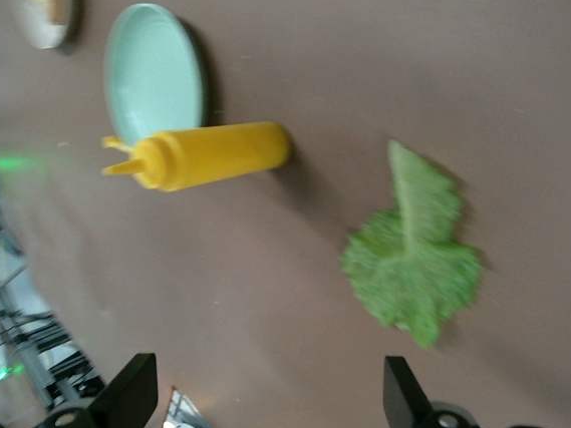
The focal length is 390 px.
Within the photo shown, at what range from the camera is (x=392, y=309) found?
342mm

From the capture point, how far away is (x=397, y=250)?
324 millimetres

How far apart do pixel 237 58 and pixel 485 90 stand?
25.2 cm

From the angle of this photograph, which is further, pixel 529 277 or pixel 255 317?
pixel 255 317

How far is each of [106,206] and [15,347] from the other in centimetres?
123.4

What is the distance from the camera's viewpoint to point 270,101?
397mm

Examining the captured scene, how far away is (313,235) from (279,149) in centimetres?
9.2

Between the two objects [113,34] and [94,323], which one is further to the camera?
[94,323]

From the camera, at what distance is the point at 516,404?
11.70 inches

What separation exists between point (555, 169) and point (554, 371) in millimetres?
149

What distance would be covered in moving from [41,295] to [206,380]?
2.278 feet

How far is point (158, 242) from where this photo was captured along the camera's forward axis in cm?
60.4

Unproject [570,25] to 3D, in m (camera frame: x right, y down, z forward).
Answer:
(0.172, -0.114, 0.229)

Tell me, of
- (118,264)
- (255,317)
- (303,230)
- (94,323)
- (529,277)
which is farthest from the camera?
(94,323)

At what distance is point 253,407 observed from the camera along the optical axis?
1.756 ft

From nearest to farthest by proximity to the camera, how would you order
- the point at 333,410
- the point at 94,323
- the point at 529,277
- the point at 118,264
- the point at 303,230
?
the point at 529,277, the point at 303,230, the point at 333,410, the point at 118,264, the point at 94,323

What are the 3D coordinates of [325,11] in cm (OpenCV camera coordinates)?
(3.5, -17.4, 33.4)

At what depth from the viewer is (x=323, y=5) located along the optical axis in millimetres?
334

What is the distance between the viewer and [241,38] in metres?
0.404

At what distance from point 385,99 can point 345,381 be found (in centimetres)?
29.1

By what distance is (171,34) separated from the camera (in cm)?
46.3

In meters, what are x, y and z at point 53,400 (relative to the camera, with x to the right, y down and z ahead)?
(-0.866, 0.698, 1.454)

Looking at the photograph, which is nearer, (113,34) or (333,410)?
(333,410)
